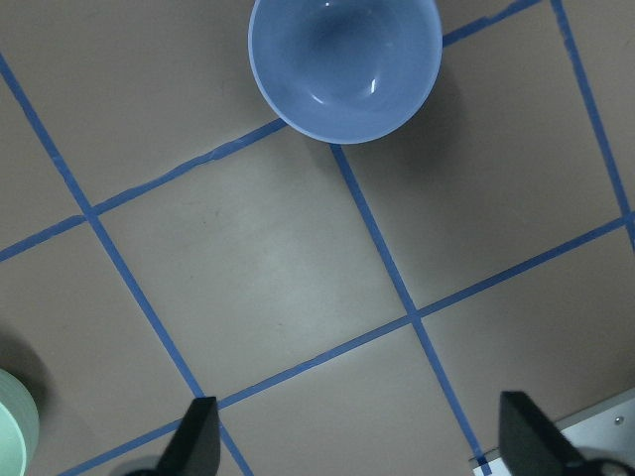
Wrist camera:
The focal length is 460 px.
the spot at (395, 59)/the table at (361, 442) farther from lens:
table at (361, 442)
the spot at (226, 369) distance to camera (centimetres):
48
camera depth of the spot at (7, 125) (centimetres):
42
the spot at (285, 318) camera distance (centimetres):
47
